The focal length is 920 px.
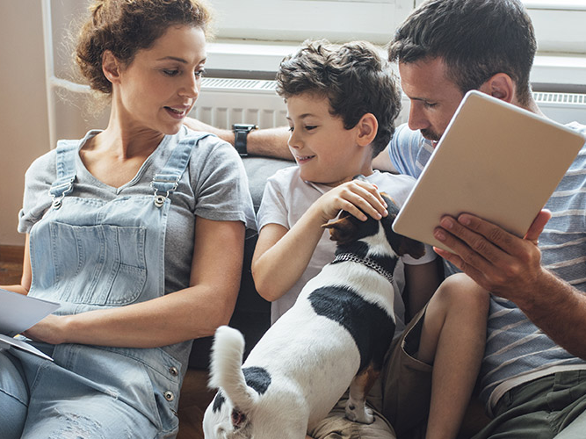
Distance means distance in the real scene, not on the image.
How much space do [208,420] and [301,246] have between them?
35cm

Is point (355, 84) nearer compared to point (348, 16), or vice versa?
point (355, 84)

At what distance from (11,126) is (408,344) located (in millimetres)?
1692

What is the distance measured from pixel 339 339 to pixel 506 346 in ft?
1.01

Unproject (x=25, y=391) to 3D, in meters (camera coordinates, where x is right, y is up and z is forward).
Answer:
(-0.40, -0.26, 1.36)

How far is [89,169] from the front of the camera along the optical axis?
1580 millimetres

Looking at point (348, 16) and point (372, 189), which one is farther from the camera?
point (348, 16)

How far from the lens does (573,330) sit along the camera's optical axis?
1226mm

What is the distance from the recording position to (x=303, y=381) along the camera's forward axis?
3.71 feet

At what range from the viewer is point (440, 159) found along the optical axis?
3.51 ft

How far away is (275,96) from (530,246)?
123 cm

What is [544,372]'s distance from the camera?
131 cm

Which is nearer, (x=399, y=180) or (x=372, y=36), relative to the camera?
(x=399, y=180)

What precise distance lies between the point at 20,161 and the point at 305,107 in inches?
58.2

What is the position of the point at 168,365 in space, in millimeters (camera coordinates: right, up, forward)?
(-196, -230, 1436)

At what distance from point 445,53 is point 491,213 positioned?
345mm

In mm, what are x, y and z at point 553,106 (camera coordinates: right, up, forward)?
(598, 260, 2136)

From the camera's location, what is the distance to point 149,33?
1.49m

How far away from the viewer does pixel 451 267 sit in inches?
60.2

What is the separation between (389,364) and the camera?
1373 mm

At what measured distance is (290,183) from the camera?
1.53 metres
